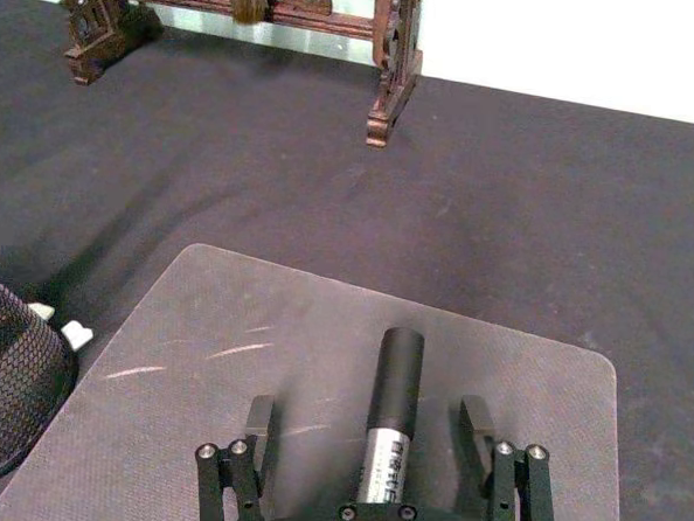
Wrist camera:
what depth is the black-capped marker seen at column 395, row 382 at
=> 18.8cm or so.
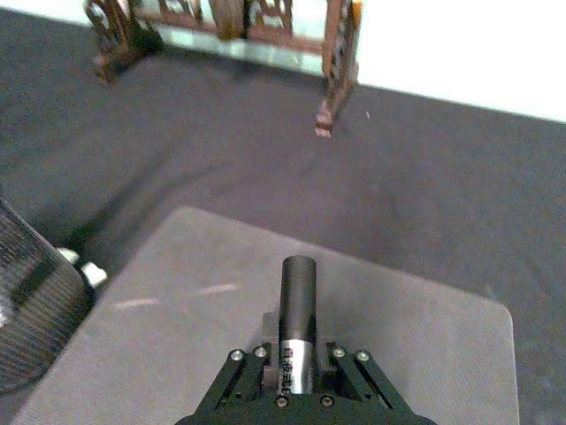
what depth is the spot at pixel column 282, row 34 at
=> 30.9cm or so.
